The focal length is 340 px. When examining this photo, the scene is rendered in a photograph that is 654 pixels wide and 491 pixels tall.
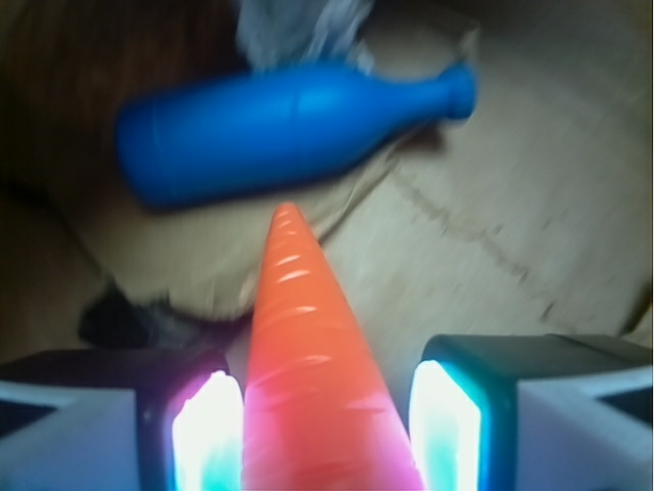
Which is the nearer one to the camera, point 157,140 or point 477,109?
point 157,140

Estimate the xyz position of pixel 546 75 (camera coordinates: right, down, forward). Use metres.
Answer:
(0.094, -0.070, 0.125)

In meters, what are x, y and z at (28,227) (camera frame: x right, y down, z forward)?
(-0.108, -0.009, 0.121)

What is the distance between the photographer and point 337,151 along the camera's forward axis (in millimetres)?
107

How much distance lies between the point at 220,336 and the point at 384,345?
5.4 cm

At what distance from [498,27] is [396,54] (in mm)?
45

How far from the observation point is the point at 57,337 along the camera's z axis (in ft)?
0.369

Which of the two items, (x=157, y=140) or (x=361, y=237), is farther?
(x=361, y=237)

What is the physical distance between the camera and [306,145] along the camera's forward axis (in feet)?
0.340

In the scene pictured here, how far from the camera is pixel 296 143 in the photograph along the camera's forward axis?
0.103 metres

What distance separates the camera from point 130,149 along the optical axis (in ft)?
0.321

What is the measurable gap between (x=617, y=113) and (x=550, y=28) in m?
0.043

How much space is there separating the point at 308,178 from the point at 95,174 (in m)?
0.081

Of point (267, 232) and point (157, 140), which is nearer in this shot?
point (157, 140)

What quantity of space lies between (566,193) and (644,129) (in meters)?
0.046

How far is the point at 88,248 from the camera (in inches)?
4.69

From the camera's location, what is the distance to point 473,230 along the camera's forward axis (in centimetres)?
11.8

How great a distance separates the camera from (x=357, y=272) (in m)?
0.116

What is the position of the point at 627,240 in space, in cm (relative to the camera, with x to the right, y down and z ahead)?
(11.8, -0.4, 11.4)

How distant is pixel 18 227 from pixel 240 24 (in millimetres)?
112

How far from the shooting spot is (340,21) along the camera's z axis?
0.104 metres
